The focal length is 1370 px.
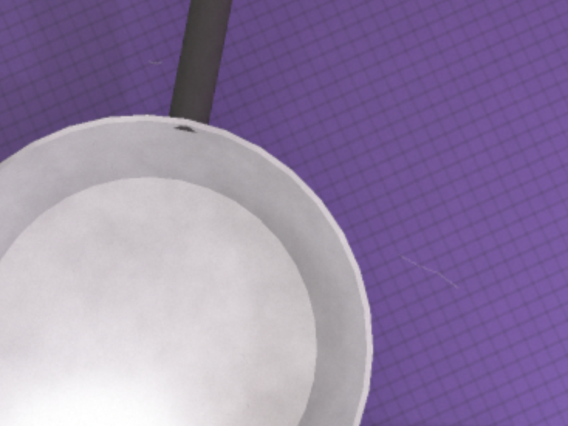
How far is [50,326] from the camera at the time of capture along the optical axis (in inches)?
29.34

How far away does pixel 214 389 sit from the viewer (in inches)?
29.25

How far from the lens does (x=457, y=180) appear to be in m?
0.763

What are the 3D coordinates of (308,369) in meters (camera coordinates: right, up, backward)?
(0.013, -0.085, -0.745)

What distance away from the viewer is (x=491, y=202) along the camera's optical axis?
762mm

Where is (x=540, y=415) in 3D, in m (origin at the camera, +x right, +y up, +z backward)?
(0.140, -0.110, -0.749)

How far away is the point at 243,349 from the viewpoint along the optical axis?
2.447 ft

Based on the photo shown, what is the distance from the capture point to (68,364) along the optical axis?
74.3cm

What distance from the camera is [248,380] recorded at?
744 millimetres

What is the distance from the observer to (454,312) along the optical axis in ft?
2.476

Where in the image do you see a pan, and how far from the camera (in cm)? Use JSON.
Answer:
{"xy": [144, 324], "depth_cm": 74.6}
